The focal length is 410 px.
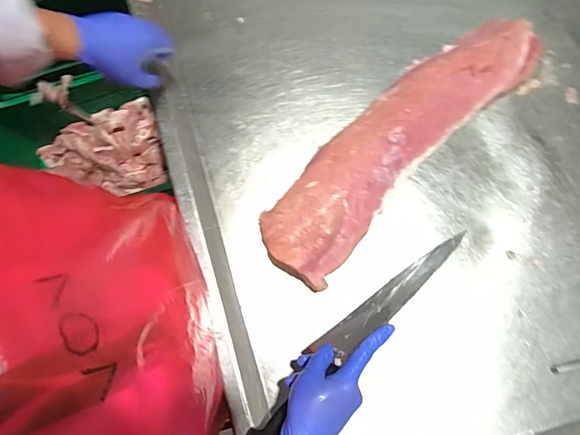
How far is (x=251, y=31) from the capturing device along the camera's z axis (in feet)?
2.313

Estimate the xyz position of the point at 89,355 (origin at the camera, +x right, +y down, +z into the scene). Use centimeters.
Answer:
(-12.6, 8.7, 25.9)

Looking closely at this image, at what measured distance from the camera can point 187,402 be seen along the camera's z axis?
32.4 centimetres

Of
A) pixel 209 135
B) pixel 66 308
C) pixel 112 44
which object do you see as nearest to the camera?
pixel 66 308

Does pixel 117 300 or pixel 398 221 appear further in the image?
pixel 398 221

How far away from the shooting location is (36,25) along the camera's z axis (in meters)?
0.424

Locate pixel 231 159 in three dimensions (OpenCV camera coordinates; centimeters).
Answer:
(-9.2, -9.1, 64.6)

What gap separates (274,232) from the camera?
582 mm

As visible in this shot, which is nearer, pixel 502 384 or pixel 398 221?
pixel 502 384

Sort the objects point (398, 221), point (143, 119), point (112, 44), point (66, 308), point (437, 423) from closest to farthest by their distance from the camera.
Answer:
point (66, 308) < point (112, 44) < point (437, 423) < point (398, 221) < point (143, 119)

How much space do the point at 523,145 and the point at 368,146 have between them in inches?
10.14

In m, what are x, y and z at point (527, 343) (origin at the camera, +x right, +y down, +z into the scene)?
(0.332, 0.176, 0.574)

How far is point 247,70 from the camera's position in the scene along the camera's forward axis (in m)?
0.687

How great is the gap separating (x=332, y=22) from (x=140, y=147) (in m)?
0.693

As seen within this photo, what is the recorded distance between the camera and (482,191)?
0.630 meters

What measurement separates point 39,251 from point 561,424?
63.5 centimetres

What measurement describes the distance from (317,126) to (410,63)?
0.623 feet

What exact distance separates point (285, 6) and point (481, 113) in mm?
378

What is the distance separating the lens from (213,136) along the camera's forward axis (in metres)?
0.655

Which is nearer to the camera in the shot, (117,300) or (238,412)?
(117,300)

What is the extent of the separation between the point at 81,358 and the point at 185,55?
56.9cm

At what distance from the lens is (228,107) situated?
2.195 ft

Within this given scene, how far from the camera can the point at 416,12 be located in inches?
27.88
